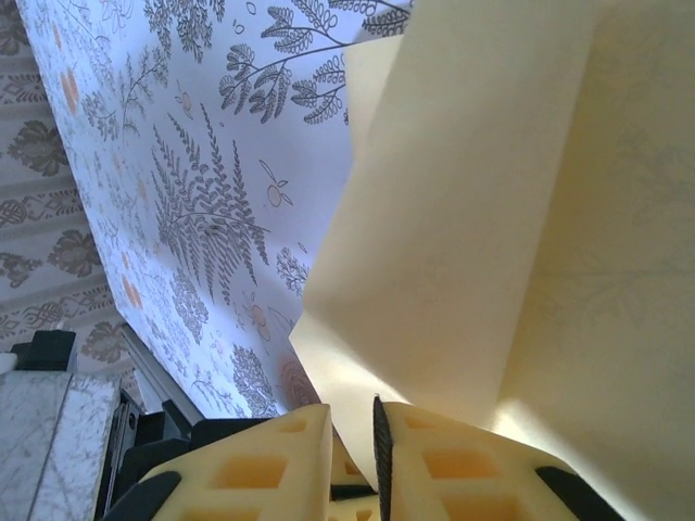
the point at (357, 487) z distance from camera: 0.143 m.
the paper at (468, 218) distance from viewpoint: 0.085 m.
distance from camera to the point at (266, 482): 0.071 m.
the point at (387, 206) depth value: 0.096 m.
